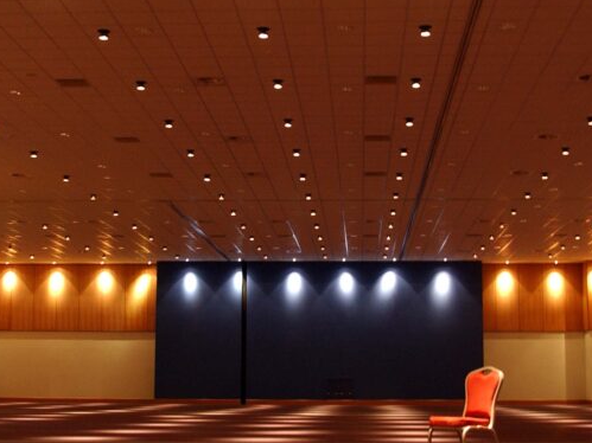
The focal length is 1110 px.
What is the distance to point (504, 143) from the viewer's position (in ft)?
67.8

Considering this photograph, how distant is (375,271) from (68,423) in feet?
66.6

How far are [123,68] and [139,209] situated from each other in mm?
12734

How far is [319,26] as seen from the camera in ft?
45.5

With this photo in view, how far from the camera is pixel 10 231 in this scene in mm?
32605

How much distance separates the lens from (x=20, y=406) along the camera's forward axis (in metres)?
31.6

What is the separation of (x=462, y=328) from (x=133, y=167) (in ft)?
60.1

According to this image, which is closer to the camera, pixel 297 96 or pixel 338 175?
pixel 297 96

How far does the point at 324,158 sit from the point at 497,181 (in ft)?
15.2

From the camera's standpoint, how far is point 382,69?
15788 millimetres

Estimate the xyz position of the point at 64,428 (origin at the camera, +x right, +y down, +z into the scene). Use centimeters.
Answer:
(-363, 325, 1765)

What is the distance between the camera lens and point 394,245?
34.5 meters

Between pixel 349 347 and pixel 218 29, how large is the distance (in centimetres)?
2536

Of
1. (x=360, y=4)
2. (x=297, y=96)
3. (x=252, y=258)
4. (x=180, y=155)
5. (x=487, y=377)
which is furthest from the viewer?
(x=252, y=258)

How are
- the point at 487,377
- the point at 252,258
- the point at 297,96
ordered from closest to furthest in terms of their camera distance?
the point at 487,377
the point at 297,96
the point at 252,258

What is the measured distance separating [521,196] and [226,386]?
51.7ft

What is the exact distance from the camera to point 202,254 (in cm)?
3703

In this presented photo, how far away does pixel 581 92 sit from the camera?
56.0ft

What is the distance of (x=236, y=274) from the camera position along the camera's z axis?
1533 inches

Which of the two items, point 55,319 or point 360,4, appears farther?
point 55,319

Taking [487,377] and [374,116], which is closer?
[487,377]

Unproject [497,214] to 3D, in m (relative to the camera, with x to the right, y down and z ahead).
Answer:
(5.23, -0.17, 28.80)

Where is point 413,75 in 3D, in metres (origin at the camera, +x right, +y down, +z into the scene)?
(1.70, -2.13, 16.08)
